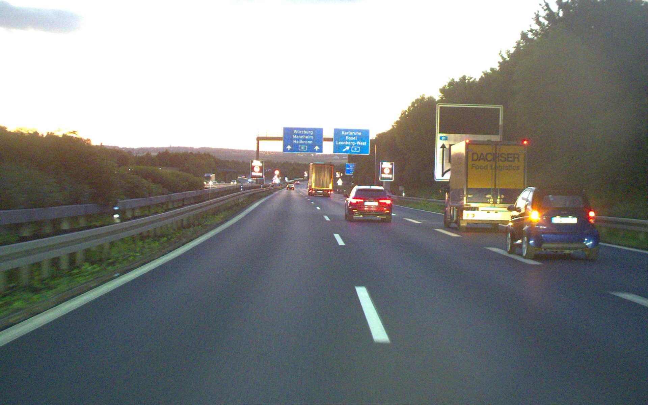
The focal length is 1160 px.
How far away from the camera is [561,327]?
1264 cm

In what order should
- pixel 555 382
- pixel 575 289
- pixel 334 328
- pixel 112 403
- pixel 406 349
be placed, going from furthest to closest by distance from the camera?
pixel 575 289 → pixel 334 328 → pixel 406 349 → pixel 555 382 → pixel 112 403

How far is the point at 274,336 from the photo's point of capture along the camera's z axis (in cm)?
1181

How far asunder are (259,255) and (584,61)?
41.0m

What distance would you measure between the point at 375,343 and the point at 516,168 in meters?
26.2

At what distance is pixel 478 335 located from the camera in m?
12.1

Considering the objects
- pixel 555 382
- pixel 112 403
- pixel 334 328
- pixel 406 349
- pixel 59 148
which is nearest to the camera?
pixel 112 403

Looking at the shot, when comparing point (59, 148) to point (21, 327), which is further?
point (59, 148)

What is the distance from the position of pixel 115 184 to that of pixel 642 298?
33.8 ft

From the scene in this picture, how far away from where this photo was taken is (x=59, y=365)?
9857mm

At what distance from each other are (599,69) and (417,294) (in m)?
50.4

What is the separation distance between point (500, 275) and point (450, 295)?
3.95 m

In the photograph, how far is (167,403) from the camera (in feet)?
26.9

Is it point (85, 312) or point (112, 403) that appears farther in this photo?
point (85, 312)

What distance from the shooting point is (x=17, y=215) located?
49.9 ft

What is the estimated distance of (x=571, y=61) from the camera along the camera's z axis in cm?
6207

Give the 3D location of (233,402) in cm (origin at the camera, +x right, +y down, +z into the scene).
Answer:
(-63, 144, 821)

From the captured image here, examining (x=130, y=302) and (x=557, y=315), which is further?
(x=130, y=302)

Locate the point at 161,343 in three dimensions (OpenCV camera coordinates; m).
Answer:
(-1.56, 1.39, 11.19)

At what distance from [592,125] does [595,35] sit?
41.7 ft

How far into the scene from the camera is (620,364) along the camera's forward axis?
10088mm

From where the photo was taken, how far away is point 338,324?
1308 centimetres

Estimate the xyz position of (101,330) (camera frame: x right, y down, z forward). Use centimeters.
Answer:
(-235, 139, 1231)
